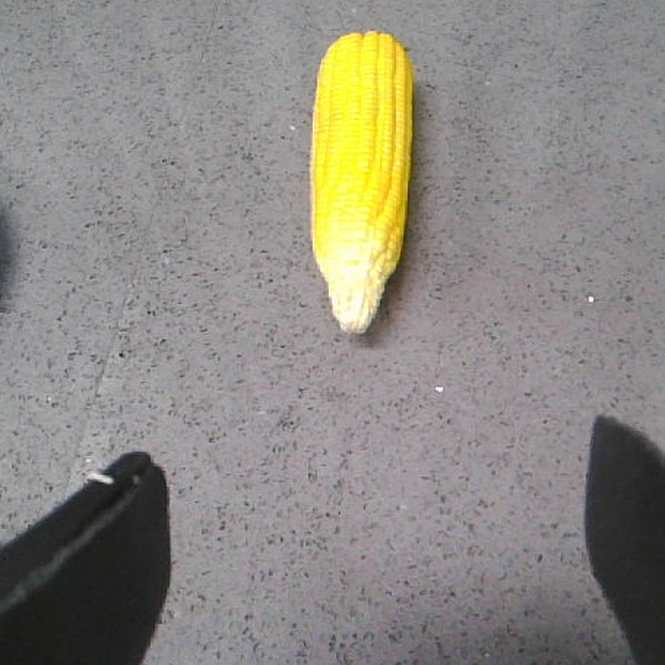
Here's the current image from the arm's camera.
need width of the corn
Answer: 1.9 inches
